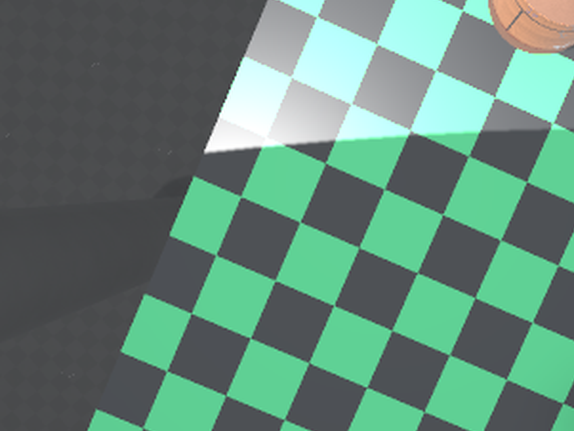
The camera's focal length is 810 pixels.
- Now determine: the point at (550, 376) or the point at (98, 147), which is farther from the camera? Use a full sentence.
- Between the point at (98, 147) and the point at (550, 376), the one that lies farther from the camera is the point at (98, 147).
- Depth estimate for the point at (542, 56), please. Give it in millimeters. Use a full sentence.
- The distance between the lens and the point at (542, 56) is 381 mm.
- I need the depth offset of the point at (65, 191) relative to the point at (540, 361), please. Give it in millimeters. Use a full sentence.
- The offset in depth of the point at (65, 191) relative to the point at (540, 361) is 815 mm.
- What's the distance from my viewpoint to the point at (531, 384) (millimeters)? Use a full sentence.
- The camera is separated from the point at (531, 384) by 388 mm.
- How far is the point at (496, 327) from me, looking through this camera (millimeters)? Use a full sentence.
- The camera sees the point at (496, 327) at a depth of 389 mm.
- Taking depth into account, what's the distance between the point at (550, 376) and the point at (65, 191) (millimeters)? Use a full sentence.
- In the real scene, the point at (550, 376) and the point at (65, 191) are separated by 930 mm, point to point.
